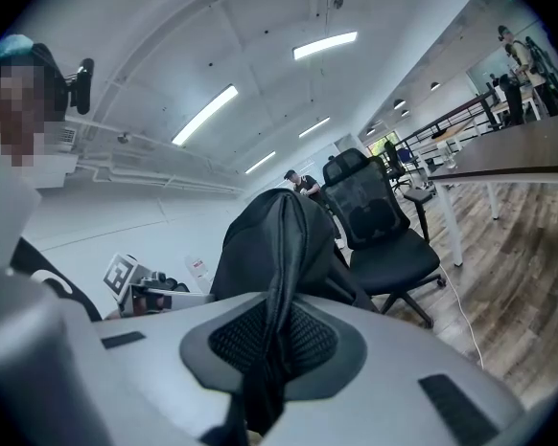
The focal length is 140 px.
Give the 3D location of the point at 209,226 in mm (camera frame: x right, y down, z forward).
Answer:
(-1763, 84, 3482)

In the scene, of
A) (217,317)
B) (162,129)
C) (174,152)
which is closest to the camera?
(217,317)

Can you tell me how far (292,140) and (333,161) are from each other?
4708mm

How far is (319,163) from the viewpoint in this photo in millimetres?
5225

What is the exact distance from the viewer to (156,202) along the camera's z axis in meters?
2.411

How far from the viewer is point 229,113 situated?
2933 mm

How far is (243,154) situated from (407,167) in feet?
17.800

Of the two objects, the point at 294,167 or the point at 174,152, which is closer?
the point at 174,152

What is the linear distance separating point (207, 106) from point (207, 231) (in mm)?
2640

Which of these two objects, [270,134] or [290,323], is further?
[270,134]

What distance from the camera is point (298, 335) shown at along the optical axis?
82 mm

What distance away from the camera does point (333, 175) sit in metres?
1.041

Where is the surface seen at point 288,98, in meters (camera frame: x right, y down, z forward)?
(0.245, -3.582, 3.389)

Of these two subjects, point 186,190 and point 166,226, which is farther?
point 186,190

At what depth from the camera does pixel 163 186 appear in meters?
2.367

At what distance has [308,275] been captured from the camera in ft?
0.361

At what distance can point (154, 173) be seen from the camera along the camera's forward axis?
1.974m

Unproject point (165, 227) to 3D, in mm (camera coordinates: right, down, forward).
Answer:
(-2173, 80, 2374)

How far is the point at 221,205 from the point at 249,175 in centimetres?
195.2

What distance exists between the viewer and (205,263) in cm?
278.0

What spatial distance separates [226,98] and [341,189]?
1999 mm

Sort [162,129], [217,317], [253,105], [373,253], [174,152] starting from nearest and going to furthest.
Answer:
[217,317]
[373,253]
[162,129]
[174,152]
[253,105]

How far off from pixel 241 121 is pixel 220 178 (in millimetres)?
1907
